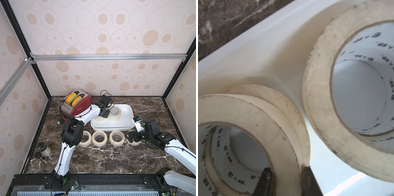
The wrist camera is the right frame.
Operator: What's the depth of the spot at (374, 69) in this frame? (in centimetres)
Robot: 16.0
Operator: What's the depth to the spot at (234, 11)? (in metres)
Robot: 0.175
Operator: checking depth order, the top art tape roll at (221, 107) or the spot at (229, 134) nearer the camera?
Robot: top art tape roll at (221, 107)
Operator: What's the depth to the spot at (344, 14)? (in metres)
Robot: 0.089
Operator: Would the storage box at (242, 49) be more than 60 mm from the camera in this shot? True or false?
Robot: true
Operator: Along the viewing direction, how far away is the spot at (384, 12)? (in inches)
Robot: 3.5
